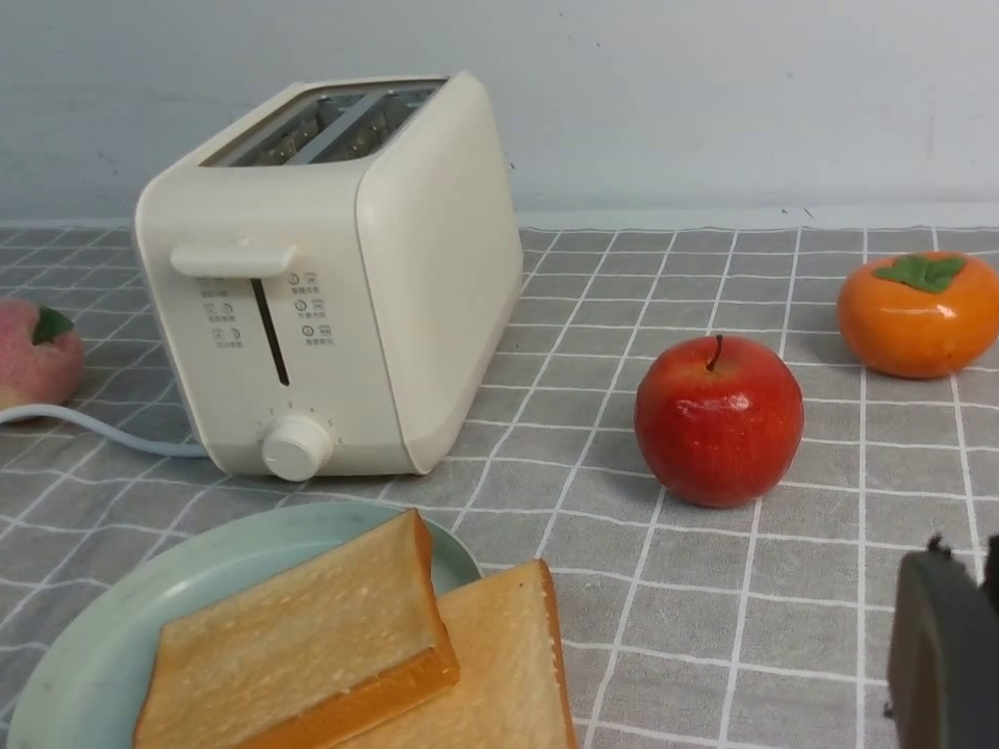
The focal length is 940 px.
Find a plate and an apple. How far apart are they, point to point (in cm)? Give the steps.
Plate: at (80, 700), depth ≈ 38.0 cm
Apple: at (718, 402), depth ≈ 42.3 cm
Gap across the image ≈ 28.7 cm
Depth gap = 42.3 - 38.0 = 4.3 cm
Distance = √(gap across the image² + depth gap²) = √(28.7² + 4.3²) = 29.0 cm
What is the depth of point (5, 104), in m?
0.849
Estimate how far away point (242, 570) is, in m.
0.444
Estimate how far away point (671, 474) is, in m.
0.442
